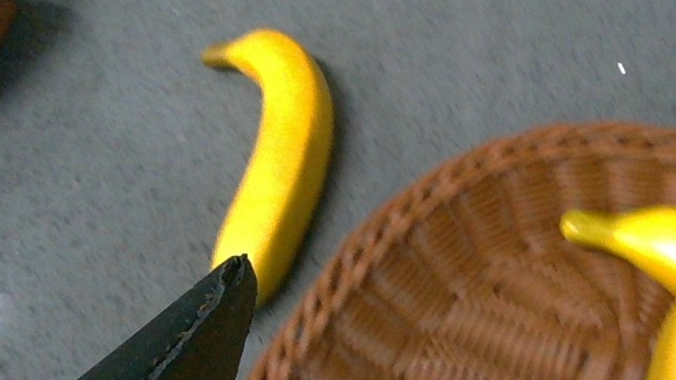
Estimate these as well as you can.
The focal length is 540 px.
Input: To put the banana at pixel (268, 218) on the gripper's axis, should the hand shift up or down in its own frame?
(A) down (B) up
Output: (A) down
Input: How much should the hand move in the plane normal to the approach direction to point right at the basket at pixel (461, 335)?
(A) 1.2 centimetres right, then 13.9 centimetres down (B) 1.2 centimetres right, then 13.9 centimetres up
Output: (A) 1.2 centimetres right, then 13.9 centimetres down
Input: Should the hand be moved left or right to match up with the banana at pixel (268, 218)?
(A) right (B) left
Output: (B) left
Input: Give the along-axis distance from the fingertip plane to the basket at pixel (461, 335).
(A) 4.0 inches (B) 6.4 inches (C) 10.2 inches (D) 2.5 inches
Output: (A) 4.0 inches
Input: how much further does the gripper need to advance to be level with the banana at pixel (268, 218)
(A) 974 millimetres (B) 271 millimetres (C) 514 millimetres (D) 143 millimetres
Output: (D) 143 millimetres
